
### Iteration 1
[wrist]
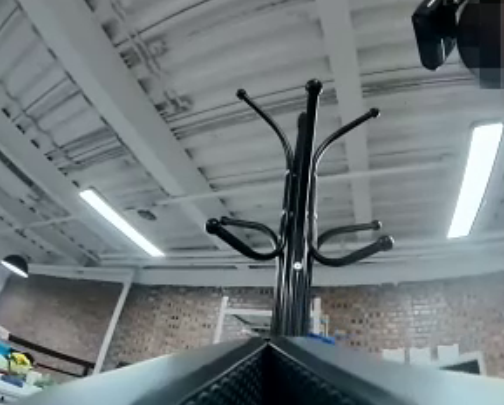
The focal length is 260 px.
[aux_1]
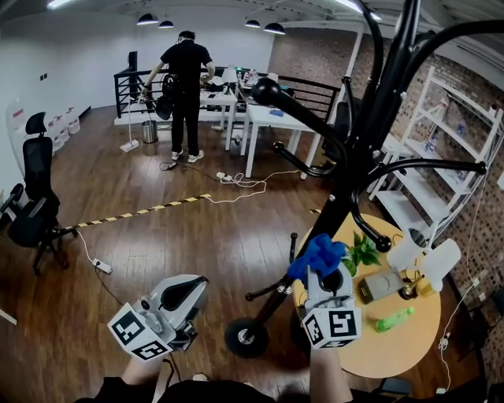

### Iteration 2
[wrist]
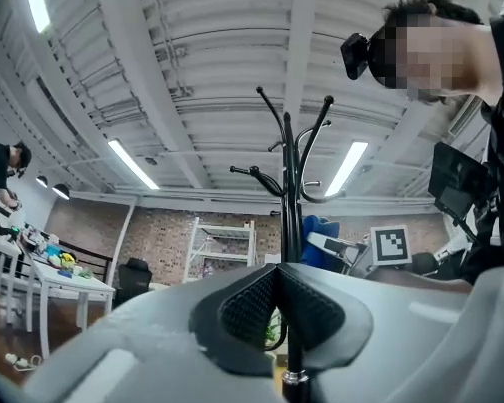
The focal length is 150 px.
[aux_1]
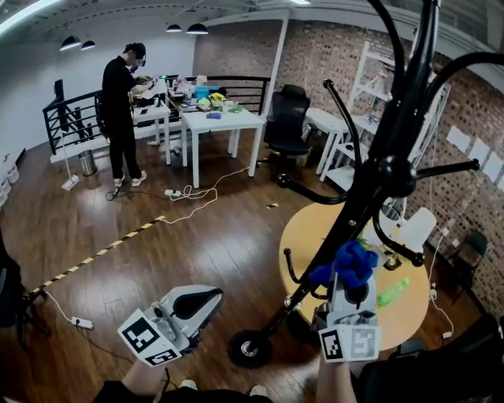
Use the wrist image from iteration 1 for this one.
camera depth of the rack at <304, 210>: 1.2 ft.
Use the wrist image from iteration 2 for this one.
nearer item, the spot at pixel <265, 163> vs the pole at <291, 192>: The pole at <291, 192>.
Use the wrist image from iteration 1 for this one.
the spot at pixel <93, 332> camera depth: 11.7 ft.
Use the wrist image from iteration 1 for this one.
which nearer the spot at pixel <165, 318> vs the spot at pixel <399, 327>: The spot at pixel <399, 327>.
